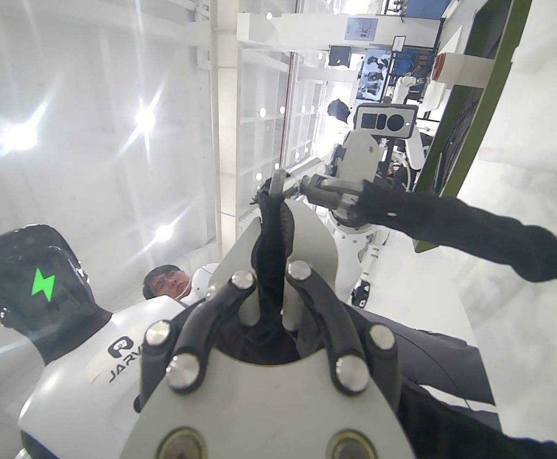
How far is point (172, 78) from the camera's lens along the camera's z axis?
4038 millimetres

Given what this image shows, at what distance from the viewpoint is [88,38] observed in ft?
9.219

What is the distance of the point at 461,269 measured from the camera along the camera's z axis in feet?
1.316

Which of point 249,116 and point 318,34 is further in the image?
point 249,116

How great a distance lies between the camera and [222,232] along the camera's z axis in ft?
20.153

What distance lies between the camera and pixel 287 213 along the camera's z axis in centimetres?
11.7

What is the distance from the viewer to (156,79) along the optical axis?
3.784 m

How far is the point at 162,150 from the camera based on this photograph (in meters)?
4.227

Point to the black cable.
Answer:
(273, 236)

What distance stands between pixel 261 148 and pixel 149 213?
358.4cm

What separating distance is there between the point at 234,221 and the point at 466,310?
18.932ft

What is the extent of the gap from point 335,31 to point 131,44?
4.055 metres

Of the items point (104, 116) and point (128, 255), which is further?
point (128, 255)

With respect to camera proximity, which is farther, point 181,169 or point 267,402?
point 181,169

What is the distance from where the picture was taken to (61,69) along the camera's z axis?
105.67 inches

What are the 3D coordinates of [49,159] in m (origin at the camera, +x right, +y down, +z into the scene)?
(-3.277, -0.991, 2.868)

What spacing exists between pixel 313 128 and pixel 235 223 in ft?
13.257

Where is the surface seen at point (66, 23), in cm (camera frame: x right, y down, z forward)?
(-291.9, -283.8, 252.8)
